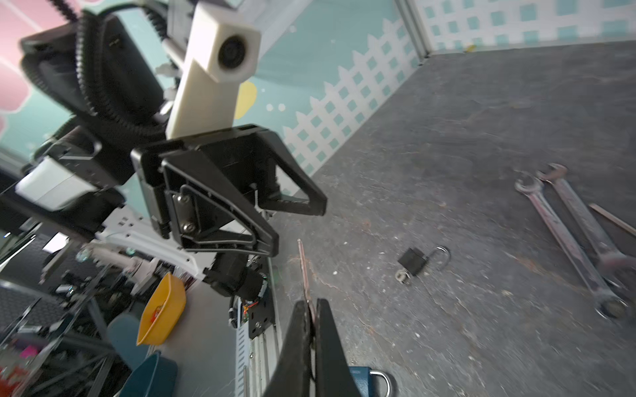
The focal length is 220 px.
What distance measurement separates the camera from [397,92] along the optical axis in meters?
0.67

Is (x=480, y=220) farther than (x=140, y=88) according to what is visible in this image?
Yes

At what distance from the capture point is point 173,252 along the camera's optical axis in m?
0.43

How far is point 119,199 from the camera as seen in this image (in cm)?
41.1

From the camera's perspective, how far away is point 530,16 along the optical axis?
1.427 feet

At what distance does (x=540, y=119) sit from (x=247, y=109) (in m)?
0.64

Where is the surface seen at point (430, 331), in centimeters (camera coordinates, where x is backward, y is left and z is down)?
(-27.9, -14.8, 16.7)

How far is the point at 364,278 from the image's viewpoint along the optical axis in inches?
15.07

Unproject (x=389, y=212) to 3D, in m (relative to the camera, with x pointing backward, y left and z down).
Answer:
(-0.427, -0.148, 0.041)

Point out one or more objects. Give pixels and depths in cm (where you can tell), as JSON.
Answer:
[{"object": "black padlock", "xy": [412, 261], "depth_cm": 33.3}, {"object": "thin key", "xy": [303, 268]}]

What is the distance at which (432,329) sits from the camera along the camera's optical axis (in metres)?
0.28

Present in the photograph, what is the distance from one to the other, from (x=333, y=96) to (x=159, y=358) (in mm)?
829

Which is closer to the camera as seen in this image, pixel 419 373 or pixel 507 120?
pixel 419 373

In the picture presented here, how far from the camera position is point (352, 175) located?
22.67 inches

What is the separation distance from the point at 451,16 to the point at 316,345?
77.1 cm

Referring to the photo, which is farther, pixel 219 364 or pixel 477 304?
pixel 219 364

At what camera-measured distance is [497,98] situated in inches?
16.23

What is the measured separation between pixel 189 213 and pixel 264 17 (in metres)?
0.47
